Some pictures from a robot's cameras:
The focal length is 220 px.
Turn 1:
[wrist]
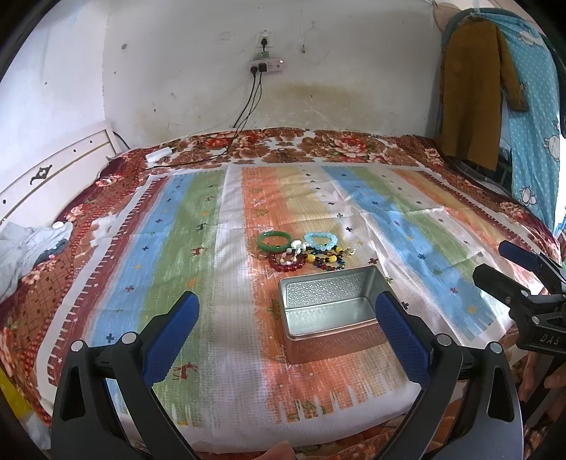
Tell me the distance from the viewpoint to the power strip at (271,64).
Maybe 83.5 centimetres.
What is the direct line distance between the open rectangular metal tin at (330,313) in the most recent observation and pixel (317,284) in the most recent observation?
Estimated: 5.5 centimetres.
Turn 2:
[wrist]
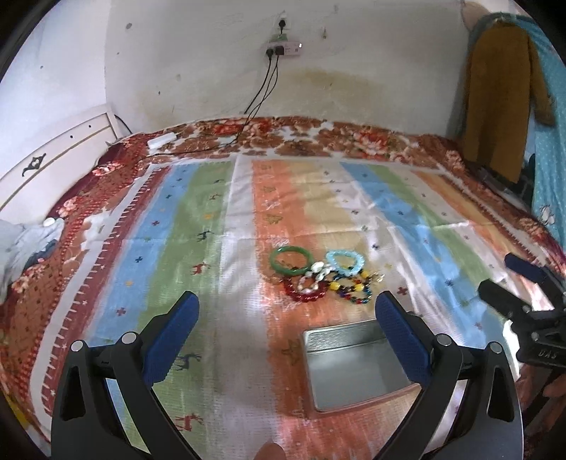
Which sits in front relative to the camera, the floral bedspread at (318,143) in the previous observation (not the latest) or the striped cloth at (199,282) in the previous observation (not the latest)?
The striped cloth is in front.
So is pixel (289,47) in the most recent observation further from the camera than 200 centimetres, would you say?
no
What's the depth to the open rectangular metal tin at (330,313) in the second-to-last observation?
The depth is 29.9 centimetres.
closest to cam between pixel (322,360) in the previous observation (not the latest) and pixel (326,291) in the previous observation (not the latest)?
Looks like pixel (322,360) in the previous observation (not the latest).
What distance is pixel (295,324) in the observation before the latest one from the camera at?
I'd say 28.4 centimetres.
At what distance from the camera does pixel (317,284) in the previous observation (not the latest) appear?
Depth: 28.6 centimetres.
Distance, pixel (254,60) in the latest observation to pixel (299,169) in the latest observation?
Estimated: 63.2 centimetres.
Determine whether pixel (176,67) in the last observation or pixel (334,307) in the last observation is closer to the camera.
Closer: pixel (334,307) in the last observation
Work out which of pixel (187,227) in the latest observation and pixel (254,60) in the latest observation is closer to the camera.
That would be pixel (187,227) in the latest observation.
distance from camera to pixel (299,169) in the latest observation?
Roughly 66.7 centimetres.
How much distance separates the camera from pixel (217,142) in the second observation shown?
About 81.7 centimetres.
